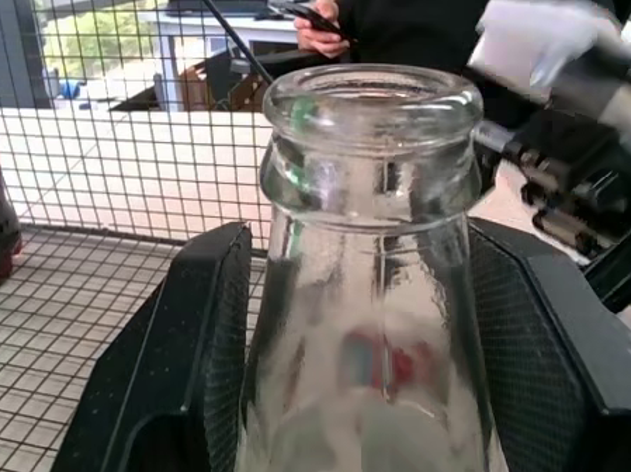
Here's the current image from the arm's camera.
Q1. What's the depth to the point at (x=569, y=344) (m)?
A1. It's about 0.064 meters away.

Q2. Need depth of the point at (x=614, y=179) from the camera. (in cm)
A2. Its depth is about 19.5 centimeters.

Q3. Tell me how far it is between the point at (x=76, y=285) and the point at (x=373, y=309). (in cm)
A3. ~28.6 centimeters

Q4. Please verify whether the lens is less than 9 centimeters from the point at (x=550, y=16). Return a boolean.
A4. false

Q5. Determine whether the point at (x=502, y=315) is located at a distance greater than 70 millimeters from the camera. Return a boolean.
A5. true

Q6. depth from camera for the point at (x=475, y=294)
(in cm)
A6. Estimated at 9.2 centimeters.

